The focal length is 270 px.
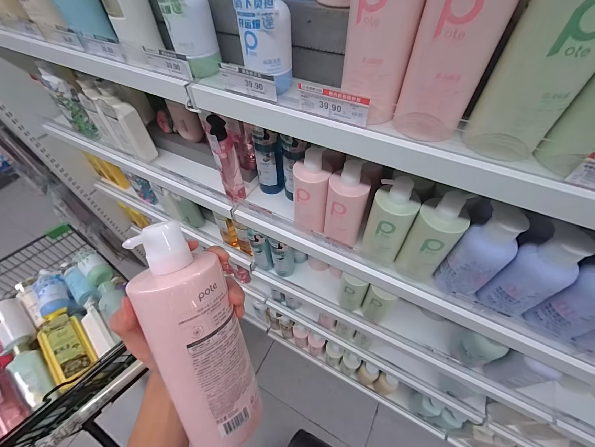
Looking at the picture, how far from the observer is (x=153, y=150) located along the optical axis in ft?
2.642

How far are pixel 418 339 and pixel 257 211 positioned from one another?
23.10 inches

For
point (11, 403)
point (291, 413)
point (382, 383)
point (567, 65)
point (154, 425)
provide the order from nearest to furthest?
point (567, 65)
point (154, 425)
point (11, 403)
point (382, 383)
point (291, 413)

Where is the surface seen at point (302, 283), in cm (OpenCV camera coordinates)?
(1.6, 20.5, 93.0)

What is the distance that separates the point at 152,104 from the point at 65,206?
0.769m

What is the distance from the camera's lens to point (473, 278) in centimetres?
47.4

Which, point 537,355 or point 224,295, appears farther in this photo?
point 537,355

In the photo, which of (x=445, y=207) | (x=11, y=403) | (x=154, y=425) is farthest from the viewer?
(x=11, y=403)

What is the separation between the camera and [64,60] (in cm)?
61.5

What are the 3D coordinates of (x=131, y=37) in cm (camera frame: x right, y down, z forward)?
(-29.6, -33.0, 48.0)

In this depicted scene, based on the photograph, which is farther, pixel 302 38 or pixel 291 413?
pixel 291 413

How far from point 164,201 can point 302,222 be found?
0.615 meters

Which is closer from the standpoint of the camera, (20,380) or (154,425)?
(154,425)

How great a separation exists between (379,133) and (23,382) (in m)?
1.030

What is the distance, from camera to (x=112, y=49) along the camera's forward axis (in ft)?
1.647

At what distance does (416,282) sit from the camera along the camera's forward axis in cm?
55.0

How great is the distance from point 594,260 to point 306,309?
85.3 cm

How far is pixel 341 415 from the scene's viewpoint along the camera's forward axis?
4.158 ft

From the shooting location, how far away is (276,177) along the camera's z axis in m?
0.696

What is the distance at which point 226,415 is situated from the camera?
0.247 meters

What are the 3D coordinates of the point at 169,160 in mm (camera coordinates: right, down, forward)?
(-400, -198, 846)

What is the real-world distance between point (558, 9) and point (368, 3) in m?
0.159

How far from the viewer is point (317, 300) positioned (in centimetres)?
87.2
